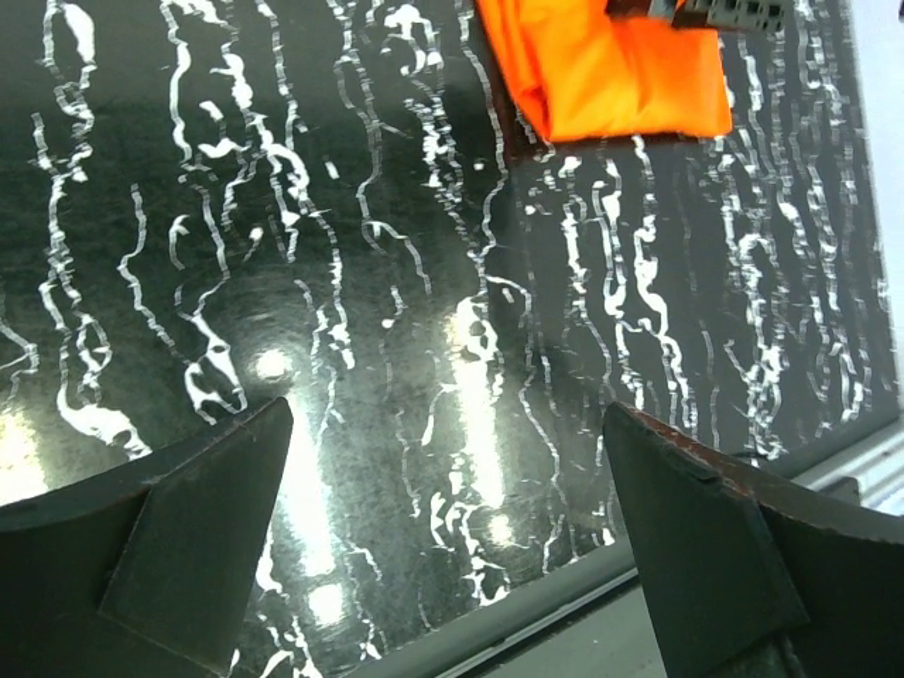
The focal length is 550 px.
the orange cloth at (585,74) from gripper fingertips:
12.7 in
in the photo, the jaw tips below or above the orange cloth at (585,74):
below
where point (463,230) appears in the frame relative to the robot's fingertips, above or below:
above
